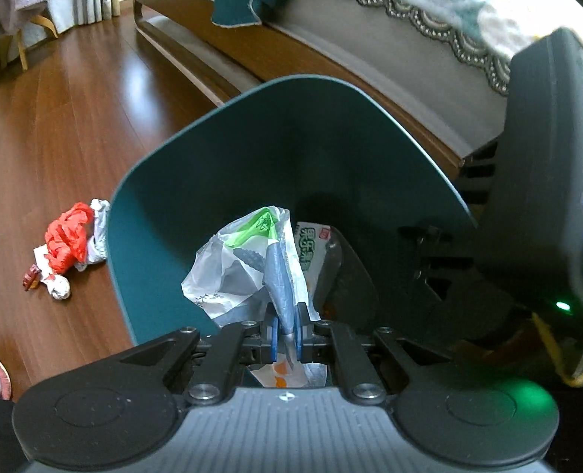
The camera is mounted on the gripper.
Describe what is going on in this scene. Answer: A gripper is holding a crumpled, mostly white wrapper over an open dark bin, with another piece of litter visible beyond it. The bin is on a brown floor, and a few more crumpled pieces lie on the floor to the left. A piece of furniture with fabric on it is at the top.
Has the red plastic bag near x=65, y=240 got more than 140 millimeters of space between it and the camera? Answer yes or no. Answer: yes
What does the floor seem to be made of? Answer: The floor seems to be made of reddish-brown wood or a wood-look laminate.
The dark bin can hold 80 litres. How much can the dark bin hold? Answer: The dark bin can hold 80 litres.
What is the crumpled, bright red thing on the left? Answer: A crumpled plastic wrapper or bag
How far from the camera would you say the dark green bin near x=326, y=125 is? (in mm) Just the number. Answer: 207
